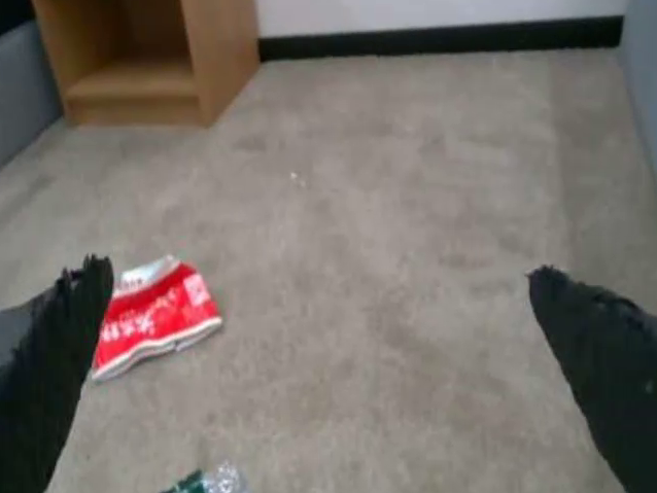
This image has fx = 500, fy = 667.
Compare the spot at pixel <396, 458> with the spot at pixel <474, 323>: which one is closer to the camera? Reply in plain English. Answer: the spot at pixel <396, 458>
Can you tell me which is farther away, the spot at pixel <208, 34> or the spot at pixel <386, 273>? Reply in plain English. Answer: The spot at pixel <208, 34> is further.
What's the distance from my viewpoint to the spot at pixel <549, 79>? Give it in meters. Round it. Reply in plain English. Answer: It's 1.07 m away.
